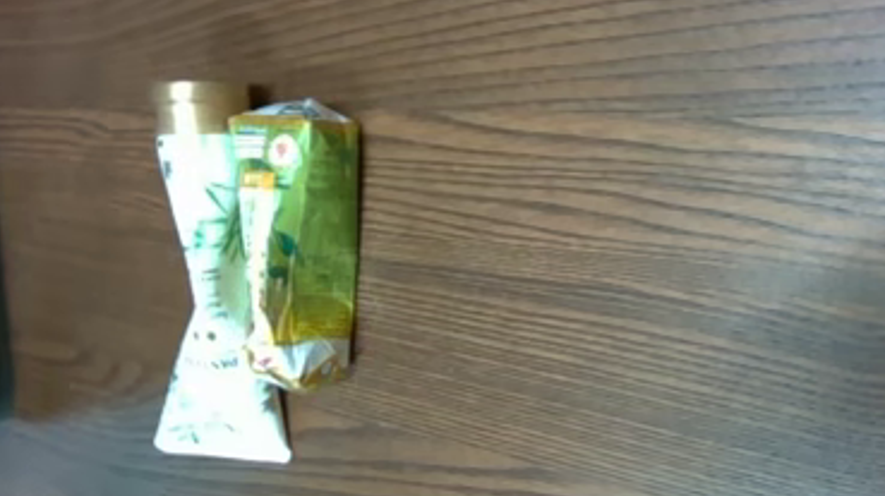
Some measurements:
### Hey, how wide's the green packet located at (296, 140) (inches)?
2.1 inches

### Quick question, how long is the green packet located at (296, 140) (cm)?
13.7 centimetres

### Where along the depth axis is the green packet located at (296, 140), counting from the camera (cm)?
35.7 centimetres

